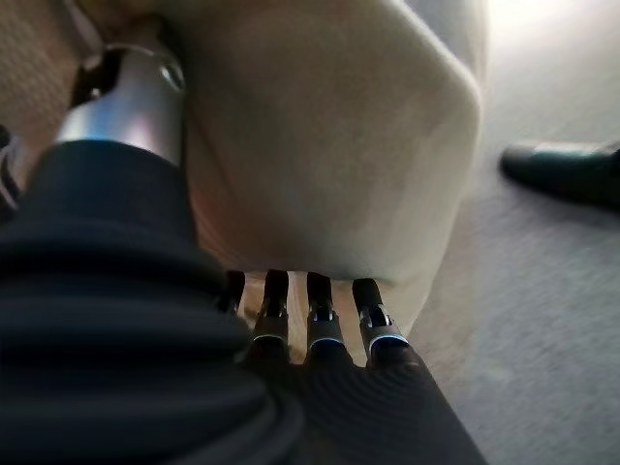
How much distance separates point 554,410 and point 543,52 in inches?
18.10

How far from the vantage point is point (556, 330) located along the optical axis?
0.285 m

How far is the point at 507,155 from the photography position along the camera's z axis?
38.6cm

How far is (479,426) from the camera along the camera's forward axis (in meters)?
0.267

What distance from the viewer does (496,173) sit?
38.1cm

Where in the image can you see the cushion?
(320, 145)

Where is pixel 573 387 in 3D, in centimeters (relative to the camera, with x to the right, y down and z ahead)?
(23.7, 14.5, 26.0)

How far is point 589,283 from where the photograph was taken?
0.296 metres

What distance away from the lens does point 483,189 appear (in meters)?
0.375

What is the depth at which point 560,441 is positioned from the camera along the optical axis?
0.246 metres

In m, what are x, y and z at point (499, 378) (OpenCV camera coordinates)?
(0.187, 0.146, 0.278)

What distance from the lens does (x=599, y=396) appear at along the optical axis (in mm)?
252
